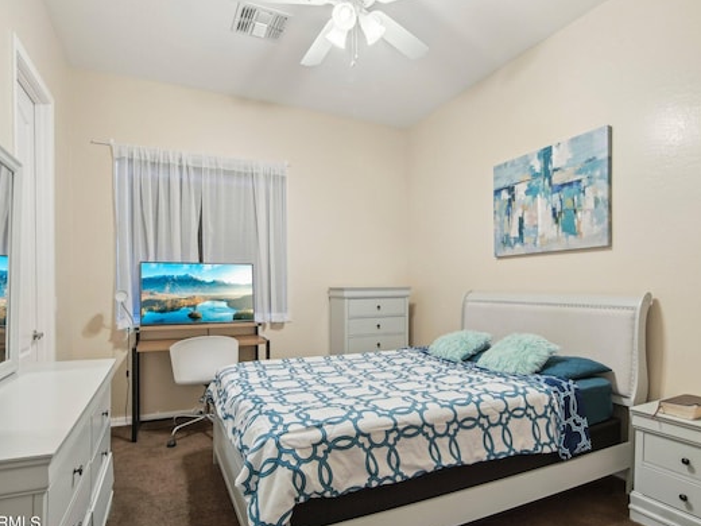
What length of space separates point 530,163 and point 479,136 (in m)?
0.73

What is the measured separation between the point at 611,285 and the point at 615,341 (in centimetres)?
39

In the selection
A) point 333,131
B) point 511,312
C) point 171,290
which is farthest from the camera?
point 333,131

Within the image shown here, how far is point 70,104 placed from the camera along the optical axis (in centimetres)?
357

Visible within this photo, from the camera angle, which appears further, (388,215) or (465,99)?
(388,215)

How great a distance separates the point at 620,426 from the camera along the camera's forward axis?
2.36 meters

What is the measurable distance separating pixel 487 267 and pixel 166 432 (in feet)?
9.77

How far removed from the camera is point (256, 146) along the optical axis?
4185 millimetres

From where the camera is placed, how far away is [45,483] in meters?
1.07

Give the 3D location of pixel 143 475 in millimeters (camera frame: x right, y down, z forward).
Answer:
(-1290, 1330, 2718)

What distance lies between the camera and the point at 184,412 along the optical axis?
3832 millimetres

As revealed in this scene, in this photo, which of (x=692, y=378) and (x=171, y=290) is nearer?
(x=692, y=378)

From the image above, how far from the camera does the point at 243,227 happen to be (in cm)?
409

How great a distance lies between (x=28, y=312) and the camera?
108 inches

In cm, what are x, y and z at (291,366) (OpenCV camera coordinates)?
(-38, 68, 280)

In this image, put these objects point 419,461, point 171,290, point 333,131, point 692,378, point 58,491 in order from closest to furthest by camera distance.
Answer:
point 58,491, point 419,461, point 692,378, point 171,290, point 333,131

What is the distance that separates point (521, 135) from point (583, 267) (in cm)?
117

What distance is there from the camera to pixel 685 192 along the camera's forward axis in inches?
85.3

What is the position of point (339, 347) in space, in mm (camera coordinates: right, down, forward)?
(-106, 840, 4206)

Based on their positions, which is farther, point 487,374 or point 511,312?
point 511,312

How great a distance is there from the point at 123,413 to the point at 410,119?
397cm

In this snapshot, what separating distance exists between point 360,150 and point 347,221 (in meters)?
0.83

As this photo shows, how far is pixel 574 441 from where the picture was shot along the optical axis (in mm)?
2109
